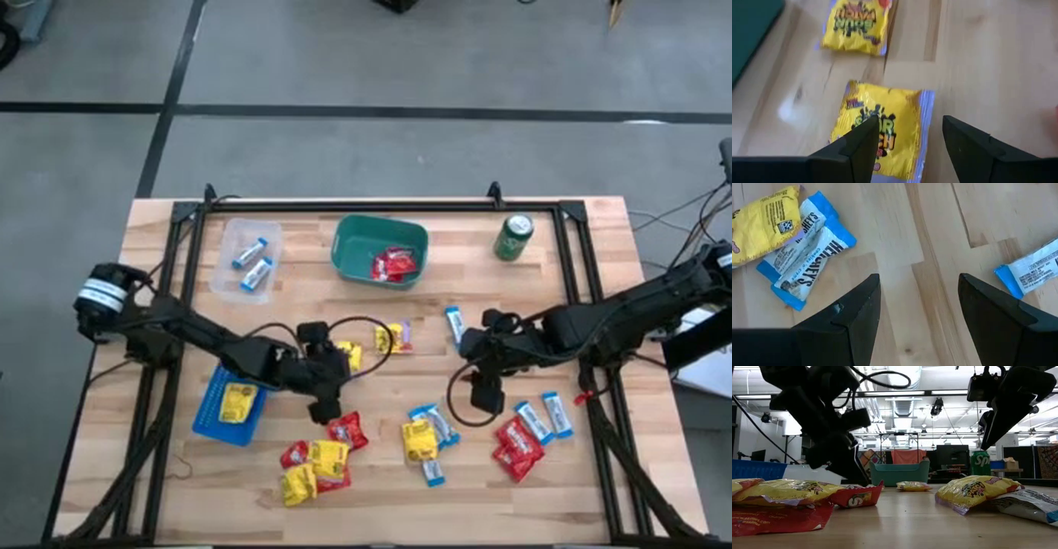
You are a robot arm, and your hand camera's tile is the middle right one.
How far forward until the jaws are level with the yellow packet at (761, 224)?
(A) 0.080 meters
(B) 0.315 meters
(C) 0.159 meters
A
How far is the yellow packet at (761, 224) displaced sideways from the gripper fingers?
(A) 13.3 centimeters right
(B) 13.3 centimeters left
B
